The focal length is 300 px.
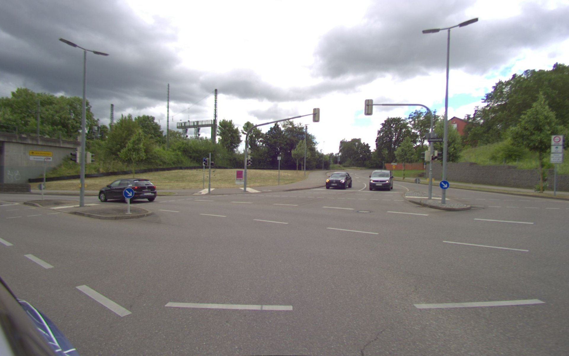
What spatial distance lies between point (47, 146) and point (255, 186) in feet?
88.8

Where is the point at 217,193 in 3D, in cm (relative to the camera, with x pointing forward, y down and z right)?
(2502, 136, -528)

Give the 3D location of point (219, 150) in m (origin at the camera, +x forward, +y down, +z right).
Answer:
(57.44, -4.99, -11.86)

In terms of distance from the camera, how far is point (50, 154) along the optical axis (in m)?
30.8

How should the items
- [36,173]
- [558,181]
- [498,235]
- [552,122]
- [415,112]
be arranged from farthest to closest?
[415,112], [36,173], [558,181], [552,122], [498,235]

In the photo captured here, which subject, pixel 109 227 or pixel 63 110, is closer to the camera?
pixel 109 227

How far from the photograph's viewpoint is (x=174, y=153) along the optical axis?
2049 inches

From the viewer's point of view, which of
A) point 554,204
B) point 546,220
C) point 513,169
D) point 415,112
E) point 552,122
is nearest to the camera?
point 546,220

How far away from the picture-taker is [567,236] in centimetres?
680

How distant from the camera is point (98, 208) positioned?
626 inches

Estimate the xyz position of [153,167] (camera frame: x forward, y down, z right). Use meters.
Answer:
(43.82, -1.34, -18.81)

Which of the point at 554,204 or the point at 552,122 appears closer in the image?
the point at 554,204

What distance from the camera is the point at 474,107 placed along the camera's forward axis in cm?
6474

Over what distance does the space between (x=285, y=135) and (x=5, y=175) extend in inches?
2079

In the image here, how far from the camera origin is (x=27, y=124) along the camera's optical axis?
2373 inches

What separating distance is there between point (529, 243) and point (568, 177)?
86.9 feet

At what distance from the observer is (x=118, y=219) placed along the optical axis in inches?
442

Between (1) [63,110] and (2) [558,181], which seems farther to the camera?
(1) [63,110]

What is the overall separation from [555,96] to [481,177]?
2732cm

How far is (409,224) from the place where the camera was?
8.98 m

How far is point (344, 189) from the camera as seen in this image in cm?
2778

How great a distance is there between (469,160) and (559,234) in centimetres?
4148

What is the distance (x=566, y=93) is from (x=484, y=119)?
1204 centimetres
